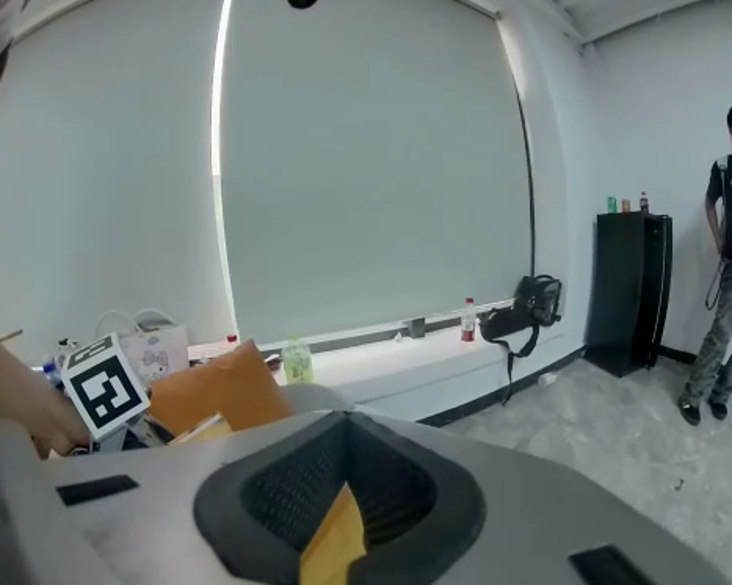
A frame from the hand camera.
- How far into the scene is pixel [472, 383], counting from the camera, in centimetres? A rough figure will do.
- 101 cm
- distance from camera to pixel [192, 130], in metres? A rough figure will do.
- 0.72 m
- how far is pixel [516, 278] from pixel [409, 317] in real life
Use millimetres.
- 839 mm
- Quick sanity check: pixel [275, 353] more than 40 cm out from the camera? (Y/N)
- Y
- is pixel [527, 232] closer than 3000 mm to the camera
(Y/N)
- Y
